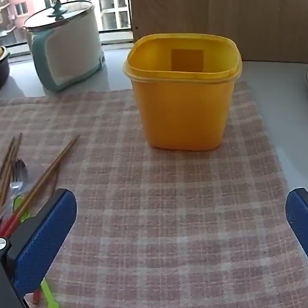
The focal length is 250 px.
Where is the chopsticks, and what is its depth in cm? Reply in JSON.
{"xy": [39, 186], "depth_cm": 31.3}
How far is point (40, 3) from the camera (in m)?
0.596
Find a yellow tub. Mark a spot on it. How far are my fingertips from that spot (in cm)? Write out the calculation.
Where the fingertips would meet: at (183, 186), depth ≈ 12.9 cm
Yellow tub: at (184, 91), depth ≈ 28.9 cm
Forward = object depth - fingertip depth = 28.9 - 12.9 = 16.0 cm
Right of the fingertips ≈ 0.2 cm
Down from the fingertips ≈ -6.6 cm
Total distance = √(forward² + right² + down²) = √(16.0² + 0.2² + (-6.6)²) = 17.3 cm
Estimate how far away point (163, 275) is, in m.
0.238
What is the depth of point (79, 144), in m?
0.386
